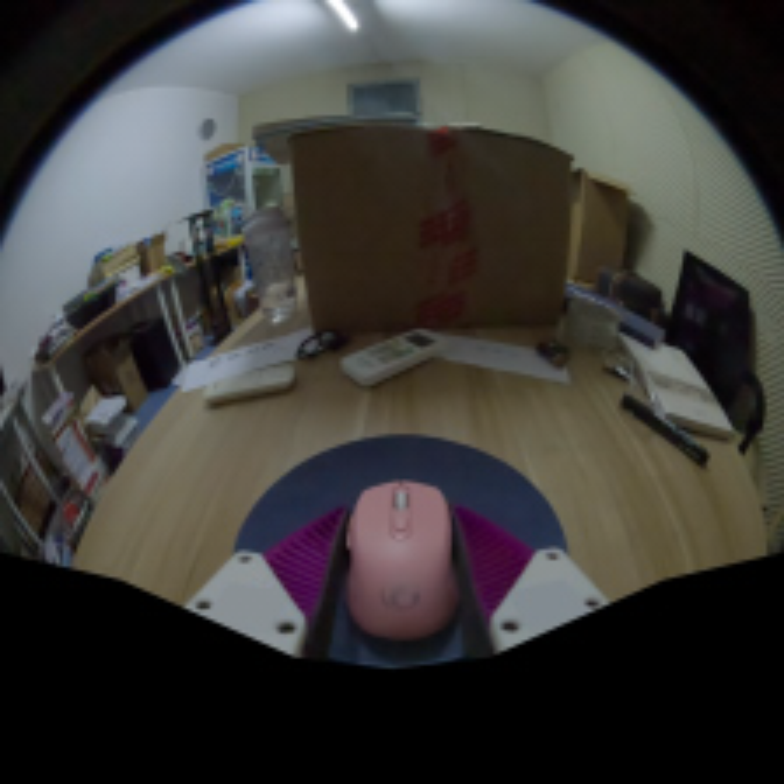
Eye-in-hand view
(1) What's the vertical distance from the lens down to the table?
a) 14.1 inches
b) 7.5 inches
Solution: b
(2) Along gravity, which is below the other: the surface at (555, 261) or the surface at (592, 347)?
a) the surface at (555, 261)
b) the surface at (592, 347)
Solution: b
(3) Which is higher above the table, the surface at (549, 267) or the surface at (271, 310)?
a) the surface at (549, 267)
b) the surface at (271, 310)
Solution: a
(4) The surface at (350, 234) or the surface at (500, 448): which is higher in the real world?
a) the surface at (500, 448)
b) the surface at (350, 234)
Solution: b
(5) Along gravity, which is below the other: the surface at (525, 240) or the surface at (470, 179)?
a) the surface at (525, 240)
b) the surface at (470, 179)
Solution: a
